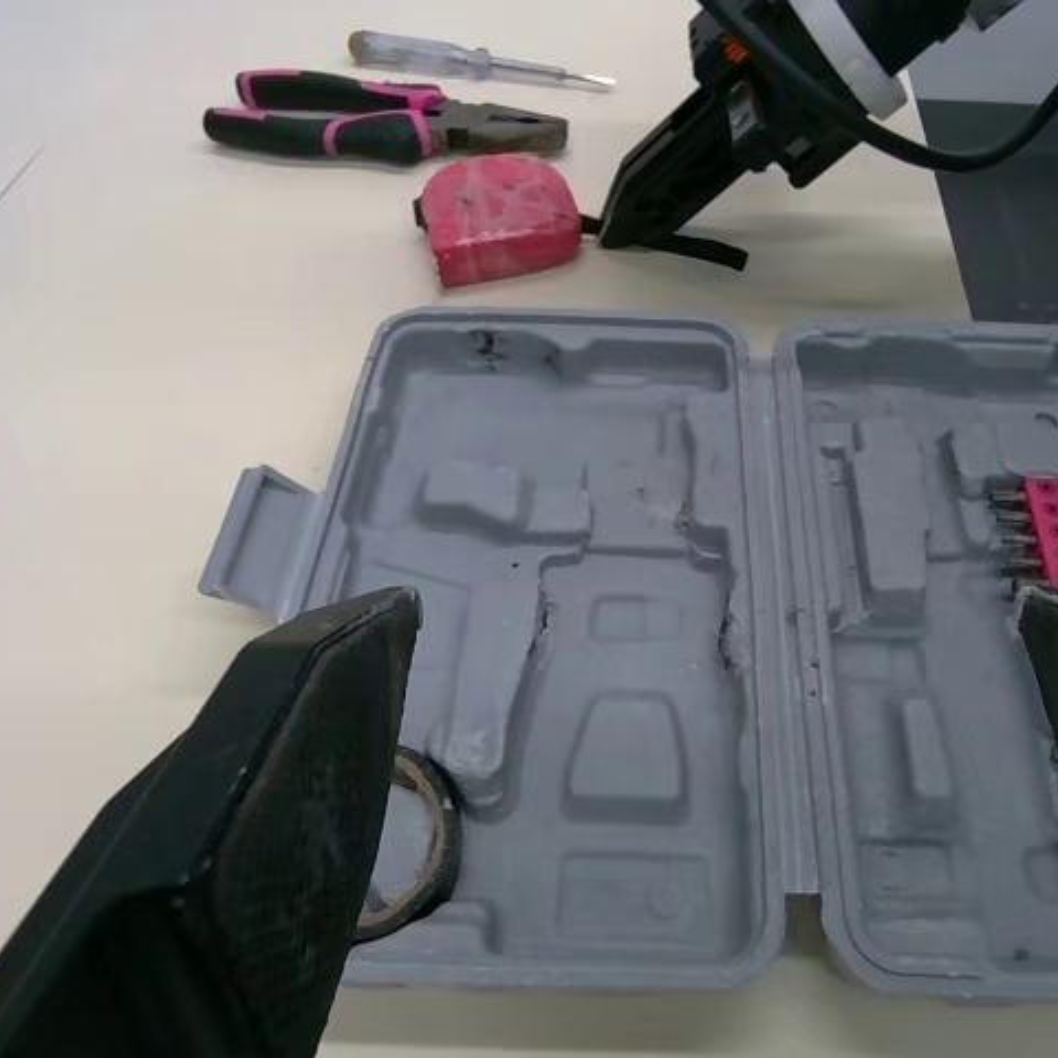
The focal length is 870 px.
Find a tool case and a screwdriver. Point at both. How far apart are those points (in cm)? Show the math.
Tool case: at (724, 677), depth ~ 22.0 cm
Screwdriver: at (375, 49), depth ~ 41.4 cm
Offset across the image ~ 30.6 cm
Depth offset = 41.4 - 22.0 = 19.4 cm
Total distance = sqrt(offset across the image**2 + depth offset**2) = sqrt(30.6**2 + 19.4**2) = 36.2 cm
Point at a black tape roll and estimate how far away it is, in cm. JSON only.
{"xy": [419, 776], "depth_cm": 19.3}
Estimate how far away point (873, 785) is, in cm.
20.0
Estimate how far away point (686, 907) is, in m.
0.187
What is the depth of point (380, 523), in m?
0.243
